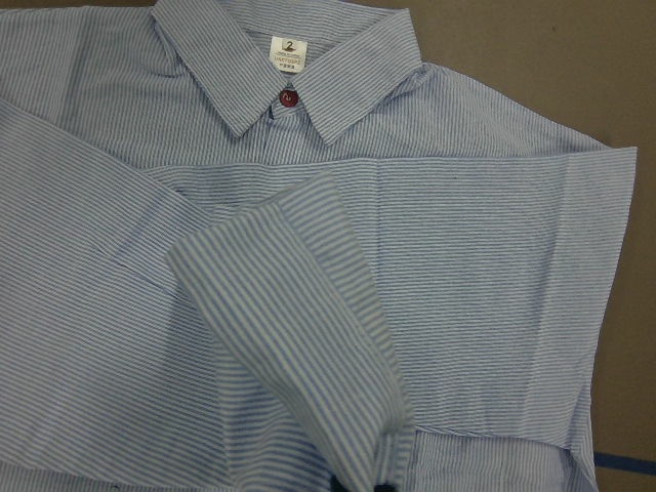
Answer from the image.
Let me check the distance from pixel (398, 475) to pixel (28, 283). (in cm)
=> 26.1 cm
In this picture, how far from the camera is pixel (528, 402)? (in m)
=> 0.342 m
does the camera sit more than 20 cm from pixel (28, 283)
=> yes
